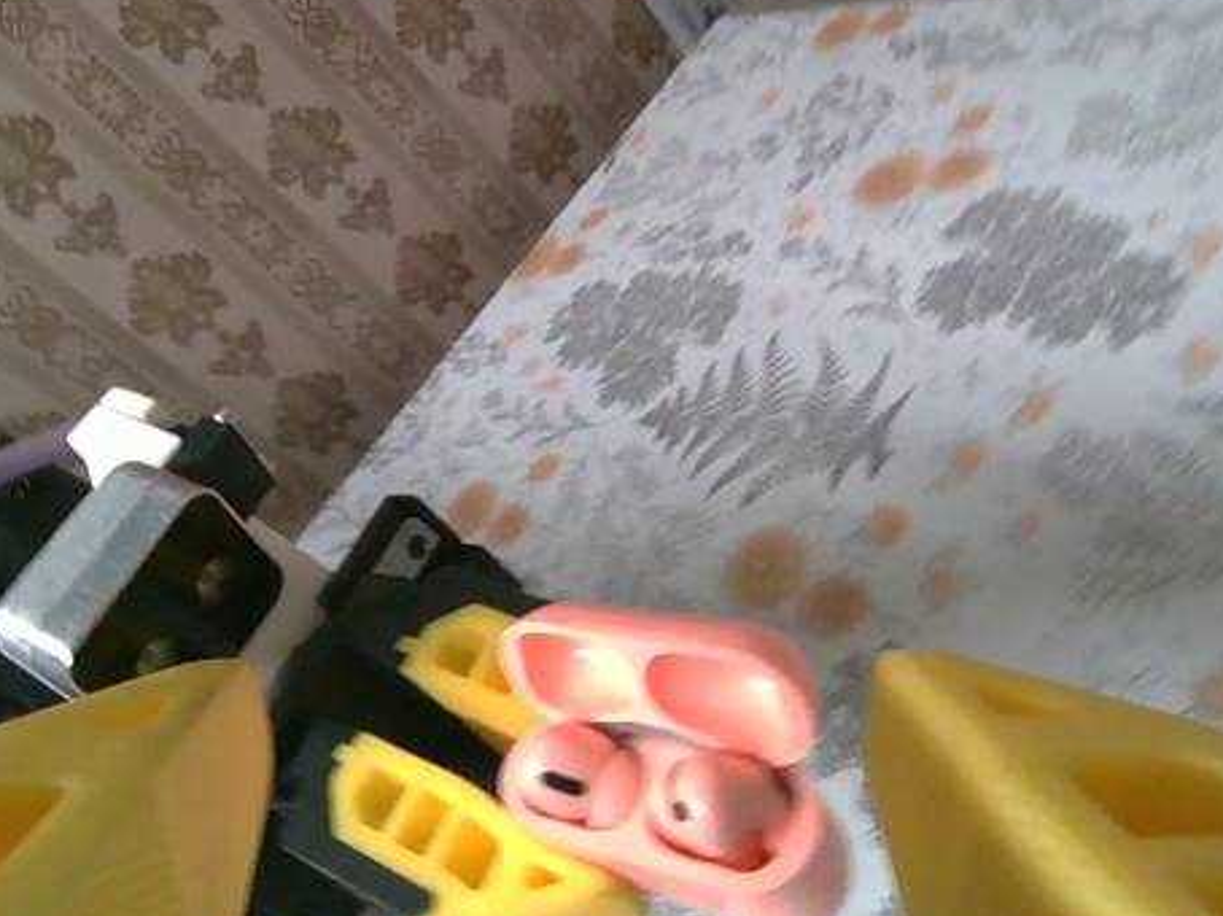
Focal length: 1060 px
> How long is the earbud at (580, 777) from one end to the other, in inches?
Somewhere around 0.9 in.
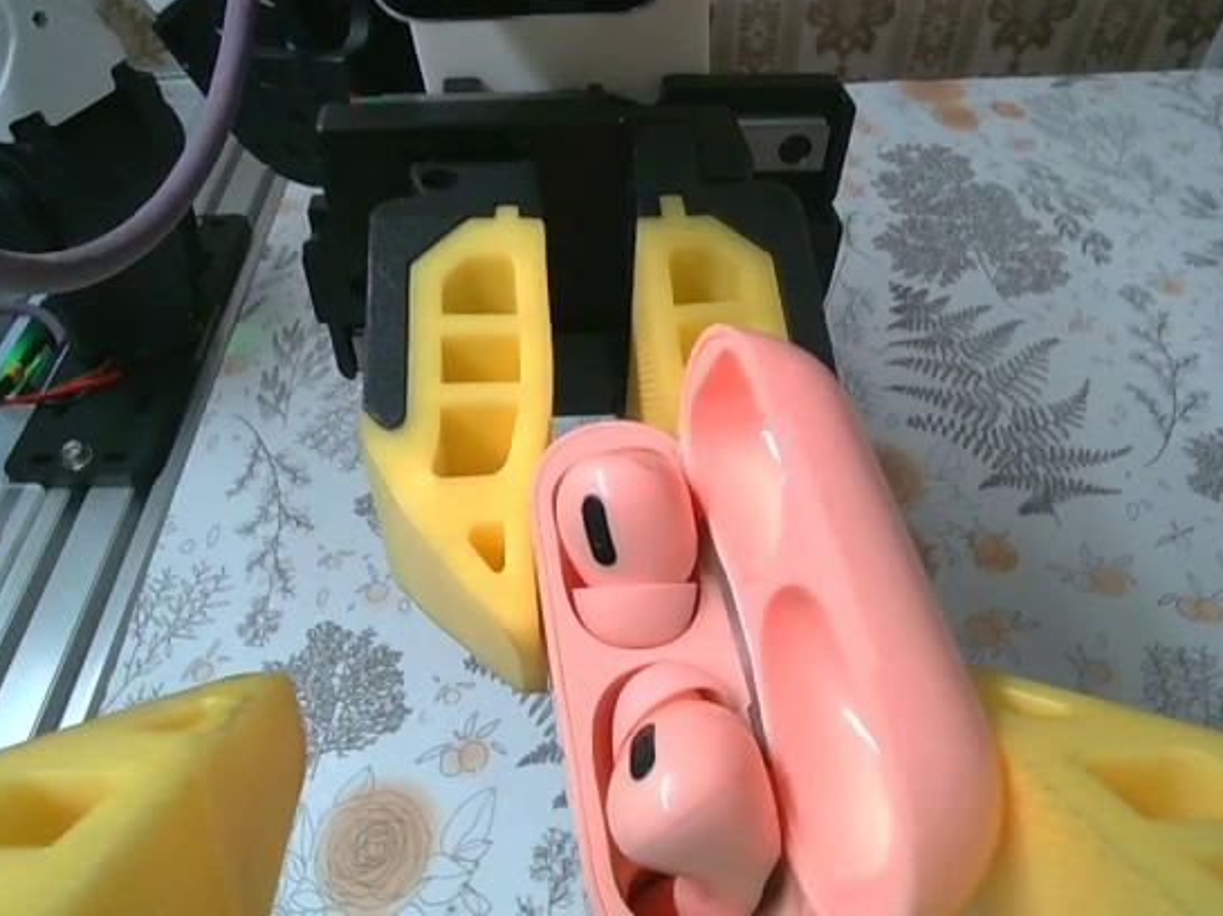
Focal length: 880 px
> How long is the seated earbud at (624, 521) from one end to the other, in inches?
Somewhere around 0.8 in.
